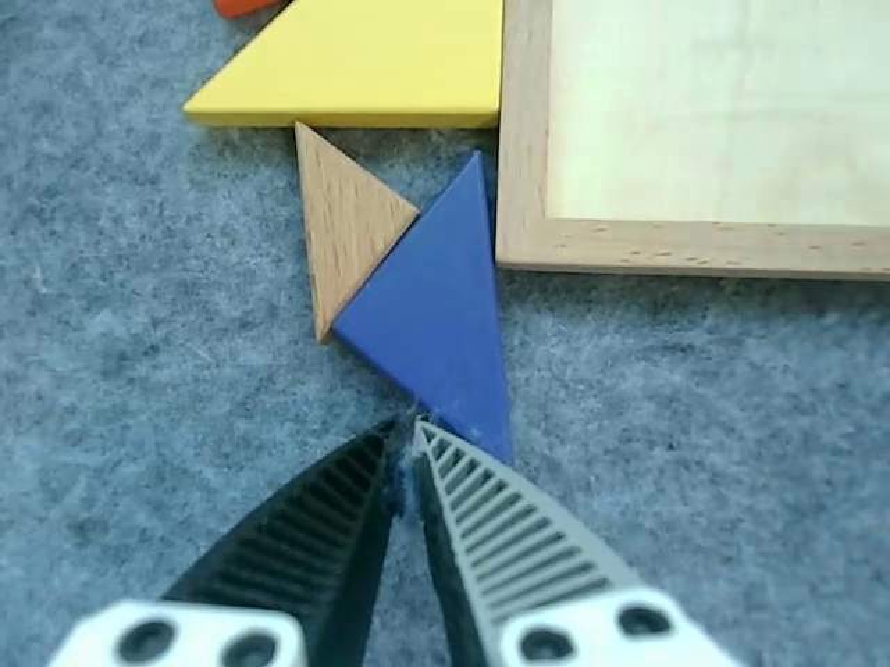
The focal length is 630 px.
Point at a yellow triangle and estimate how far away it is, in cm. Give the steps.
Location: (335, 63)
Opposite edges: (228, 63), (499, 63)
Apparent span = 499 − 228 = 271 px
Actual span ≈ 5.8 cm
Distance from the camera = focal length × actual span / apparent span = 630 × 5.8 / 271 = 13.5 cm
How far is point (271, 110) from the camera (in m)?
0.13
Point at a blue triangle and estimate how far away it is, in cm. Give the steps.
Location: (422, 318)
Opposite edges: (333, 324), (497, 307)
Apparent span = √((497 − 333)² + (324 − 307)²) = 165 px
Actual span ≈ 3.3 cm
Distance from the camera = focal length × actual span / apparent span = 630 × 3.3 / 165 = 12.6 cm
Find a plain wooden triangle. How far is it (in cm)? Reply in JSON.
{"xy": [356, 218], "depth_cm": 13.0}
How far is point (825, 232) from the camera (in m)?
0.12
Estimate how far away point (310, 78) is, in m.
0.13
